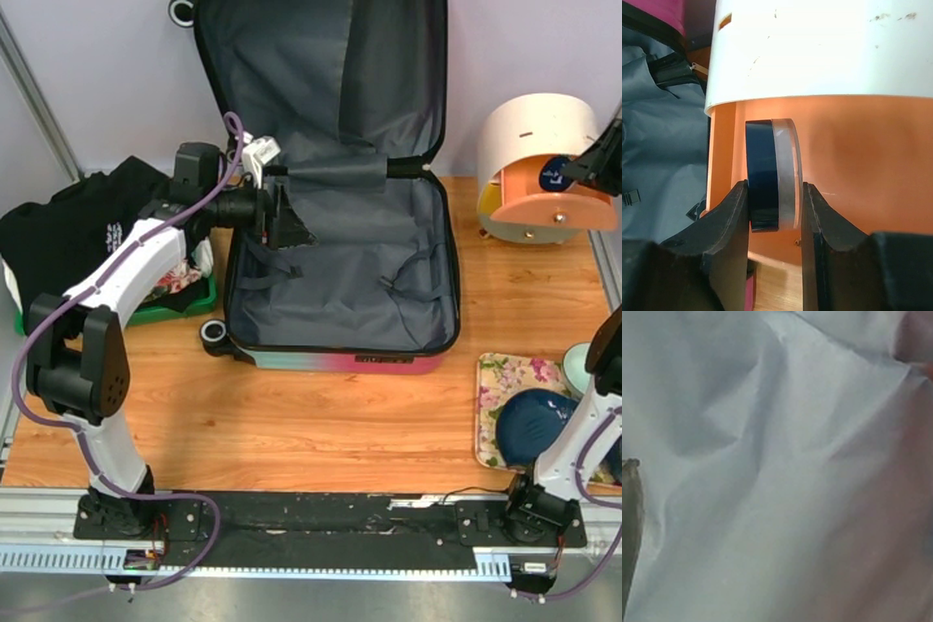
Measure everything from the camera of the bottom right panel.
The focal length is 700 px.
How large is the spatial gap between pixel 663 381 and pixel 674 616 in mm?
111

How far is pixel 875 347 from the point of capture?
0.431 meters

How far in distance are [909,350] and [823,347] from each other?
0.071 m

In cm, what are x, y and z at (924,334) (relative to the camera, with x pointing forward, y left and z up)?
(42.9, -9.2, 8.3)

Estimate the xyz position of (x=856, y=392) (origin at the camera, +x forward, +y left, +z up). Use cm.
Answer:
(40.8, -4.7, 4.4)

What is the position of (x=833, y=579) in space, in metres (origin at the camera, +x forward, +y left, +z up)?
(0.372, -0.030, -0.058)

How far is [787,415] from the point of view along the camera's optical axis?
0.383m

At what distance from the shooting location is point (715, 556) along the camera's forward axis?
354mm

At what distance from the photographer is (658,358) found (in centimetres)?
34.5

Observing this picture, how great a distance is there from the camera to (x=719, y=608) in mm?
355

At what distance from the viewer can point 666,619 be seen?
0.338m

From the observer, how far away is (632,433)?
0.328 meters

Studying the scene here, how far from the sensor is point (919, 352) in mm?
430

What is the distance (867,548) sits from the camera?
37.2 centimetres
